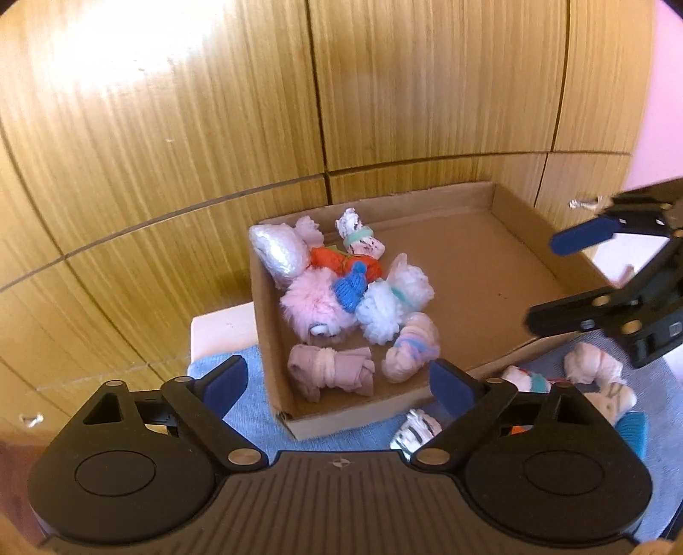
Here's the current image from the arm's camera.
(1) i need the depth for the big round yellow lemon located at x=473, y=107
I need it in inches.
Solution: not in frame
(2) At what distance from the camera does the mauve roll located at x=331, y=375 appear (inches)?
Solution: 8.8
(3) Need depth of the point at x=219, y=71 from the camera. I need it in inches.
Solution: 8.6
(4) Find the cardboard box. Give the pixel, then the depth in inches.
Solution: x=503, y=252, 13.6 inches
